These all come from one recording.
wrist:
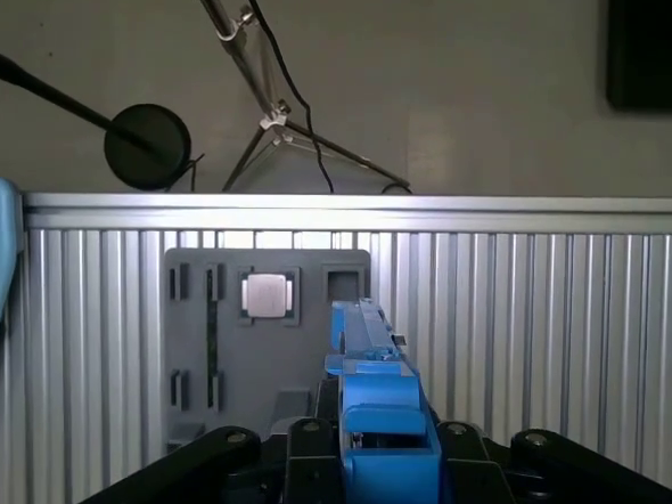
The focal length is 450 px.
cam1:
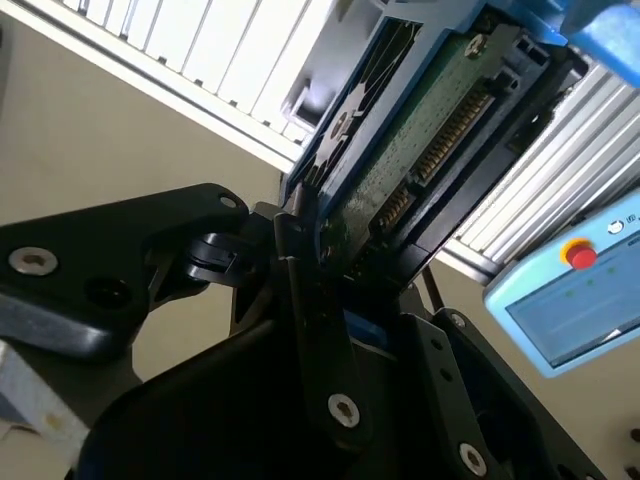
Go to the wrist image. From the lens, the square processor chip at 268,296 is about 435 mm away.
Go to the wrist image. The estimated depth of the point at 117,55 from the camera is 1244 mm.
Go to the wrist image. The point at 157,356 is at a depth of 452 mm.
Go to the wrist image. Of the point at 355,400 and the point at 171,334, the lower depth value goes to the point at 355,400.
